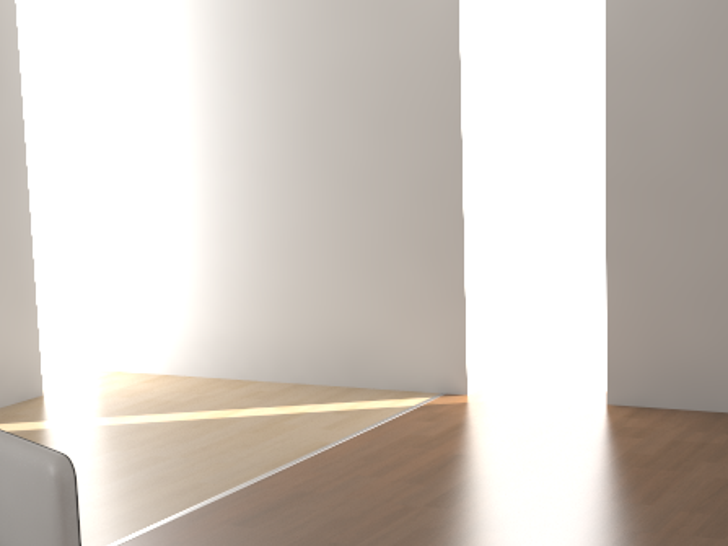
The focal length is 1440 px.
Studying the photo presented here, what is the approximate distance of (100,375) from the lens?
26.2 ft

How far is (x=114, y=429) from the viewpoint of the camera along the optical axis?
6.59 m

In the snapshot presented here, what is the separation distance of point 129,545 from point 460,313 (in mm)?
2735

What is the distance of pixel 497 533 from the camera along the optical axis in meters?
4.80

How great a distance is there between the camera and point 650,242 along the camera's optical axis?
21.8 feet

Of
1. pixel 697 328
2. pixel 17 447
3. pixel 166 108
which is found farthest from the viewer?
pixel 166 108

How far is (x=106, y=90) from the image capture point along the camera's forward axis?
791cm

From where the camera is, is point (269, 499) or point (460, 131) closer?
point (269, 499)

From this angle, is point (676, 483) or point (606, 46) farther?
point (606, 46)

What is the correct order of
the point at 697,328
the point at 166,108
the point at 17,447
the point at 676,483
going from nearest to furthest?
the point at 17,447, the point at 676,483, the point at 697,328, the point at 166,108

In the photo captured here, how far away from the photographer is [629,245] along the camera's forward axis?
6680 millimetres

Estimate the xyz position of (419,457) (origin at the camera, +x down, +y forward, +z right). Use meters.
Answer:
(0.75, 5.89, 0.23)

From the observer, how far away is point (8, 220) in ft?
23.7

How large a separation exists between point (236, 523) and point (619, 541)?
4.29ft

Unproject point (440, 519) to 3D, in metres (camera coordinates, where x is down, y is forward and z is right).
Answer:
(0.85, 4.99, 0.26)

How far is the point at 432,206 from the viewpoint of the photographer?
23.3ft

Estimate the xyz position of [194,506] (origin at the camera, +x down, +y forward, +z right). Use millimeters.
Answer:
(855, 5238, -621)

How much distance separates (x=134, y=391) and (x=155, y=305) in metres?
0.63

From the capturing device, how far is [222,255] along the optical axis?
769 centimetres

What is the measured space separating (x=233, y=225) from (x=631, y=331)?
7.17ft

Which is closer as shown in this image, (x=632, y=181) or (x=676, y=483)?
(x=676, y=483)

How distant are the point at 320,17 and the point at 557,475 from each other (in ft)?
9.30

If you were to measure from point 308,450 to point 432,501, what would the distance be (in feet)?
3.18
